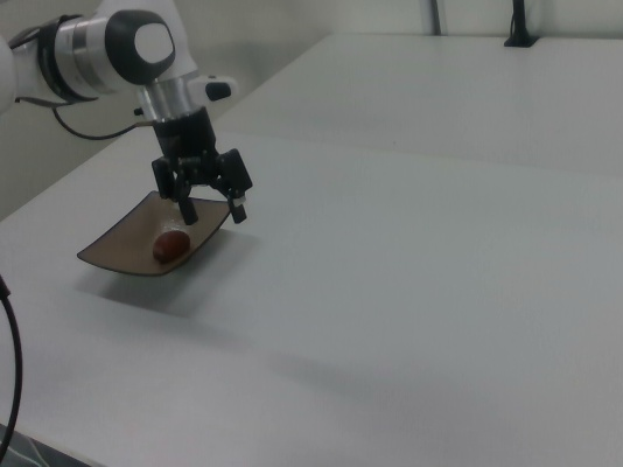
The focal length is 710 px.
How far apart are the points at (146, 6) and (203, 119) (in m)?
0.165
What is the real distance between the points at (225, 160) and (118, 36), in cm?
21.7
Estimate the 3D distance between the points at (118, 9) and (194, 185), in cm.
26.7
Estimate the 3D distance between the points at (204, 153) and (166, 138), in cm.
5.4
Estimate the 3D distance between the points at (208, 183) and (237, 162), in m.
0.052
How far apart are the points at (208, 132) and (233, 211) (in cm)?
11.5
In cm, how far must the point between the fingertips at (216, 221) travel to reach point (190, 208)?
4.8
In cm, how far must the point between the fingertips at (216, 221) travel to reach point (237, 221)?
5.1
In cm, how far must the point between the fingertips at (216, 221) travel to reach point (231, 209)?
5.3
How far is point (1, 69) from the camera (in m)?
0.626
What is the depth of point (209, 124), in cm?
97.2
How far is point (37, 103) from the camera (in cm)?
86.4
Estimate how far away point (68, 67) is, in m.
0.822
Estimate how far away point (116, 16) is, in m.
0.817
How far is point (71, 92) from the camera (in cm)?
84.8
